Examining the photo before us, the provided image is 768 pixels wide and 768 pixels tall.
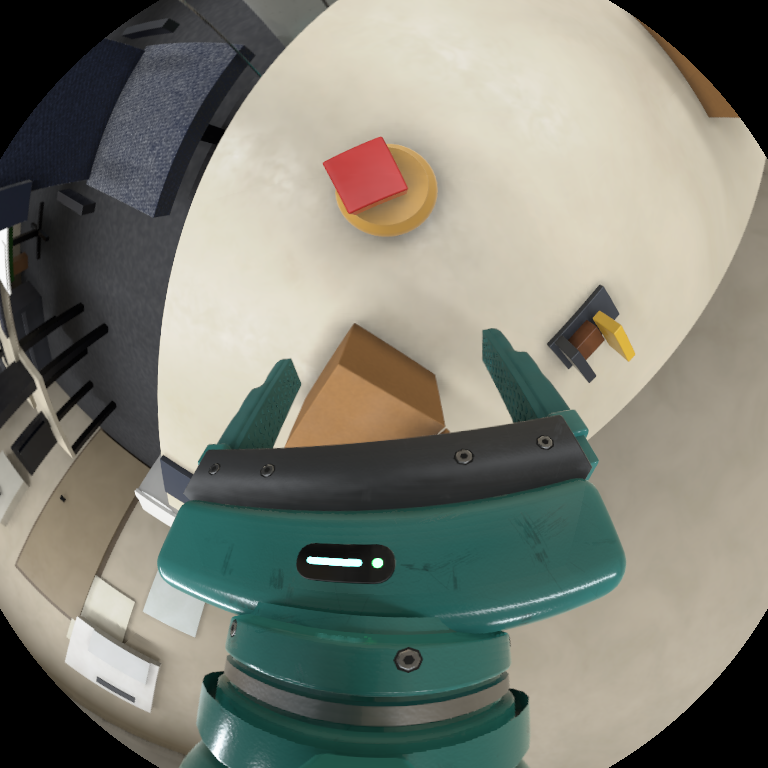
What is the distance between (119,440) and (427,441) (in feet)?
11.822

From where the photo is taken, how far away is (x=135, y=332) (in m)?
1.190

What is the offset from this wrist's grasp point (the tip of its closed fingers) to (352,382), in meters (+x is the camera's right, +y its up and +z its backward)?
(-0.035, -0.013, -0.135)

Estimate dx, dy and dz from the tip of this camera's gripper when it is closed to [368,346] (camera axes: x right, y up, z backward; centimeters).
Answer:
(-2.1, 3.4, -19.3)

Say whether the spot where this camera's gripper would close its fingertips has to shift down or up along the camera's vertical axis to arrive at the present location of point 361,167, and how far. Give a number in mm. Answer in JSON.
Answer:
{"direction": "up", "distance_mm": 178}

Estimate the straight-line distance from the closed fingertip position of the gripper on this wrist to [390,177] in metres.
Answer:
0.172

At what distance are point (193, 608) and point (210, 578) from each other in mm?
3061

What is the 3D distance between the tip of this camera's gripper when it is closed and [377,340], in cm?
22.8

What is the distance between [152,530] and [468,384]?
3.172m

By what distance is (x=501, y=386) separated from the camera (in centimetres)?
11.8

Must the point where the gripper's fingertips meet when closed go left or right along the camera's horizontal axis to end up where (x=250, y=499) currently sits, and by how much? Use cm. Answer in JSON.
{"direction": "left", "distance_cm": 3.4}

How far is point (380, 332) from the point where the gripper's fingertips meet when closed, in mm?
237

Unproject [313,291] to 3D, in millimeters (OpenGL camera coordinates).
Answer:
(-98, 129, -349)

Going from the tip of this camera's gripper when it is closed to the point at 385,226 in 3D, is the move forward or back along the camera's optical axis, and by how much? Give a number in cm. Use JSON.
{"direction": "forward", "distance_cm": 10.4}

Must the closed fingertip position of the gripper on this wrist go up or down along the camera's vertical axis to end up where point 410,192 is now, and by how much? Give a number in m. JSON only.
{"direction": "up", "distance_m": 0.183}

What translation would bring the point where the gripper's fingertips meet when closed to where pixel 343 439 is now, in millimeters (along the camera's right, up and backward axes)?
(-53, -87, -186)

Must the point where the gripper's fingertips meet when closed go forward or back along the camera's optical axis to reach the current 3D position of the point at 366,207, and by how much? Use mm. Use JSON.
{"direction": "forward", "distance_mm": 62}

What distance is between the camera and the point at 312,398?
1.090ft

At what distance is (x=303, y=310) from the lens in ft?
1.200

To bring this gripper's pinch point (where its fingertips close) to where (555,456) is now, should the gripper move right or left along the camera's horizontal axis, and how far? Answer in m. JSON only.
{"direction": "right", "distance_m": 0.038}
